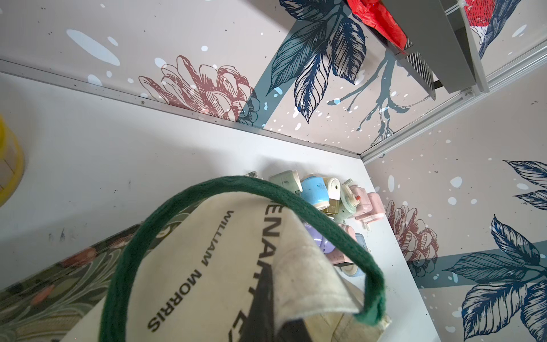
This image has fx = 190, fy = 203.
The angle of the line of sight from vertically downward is 47 deg.
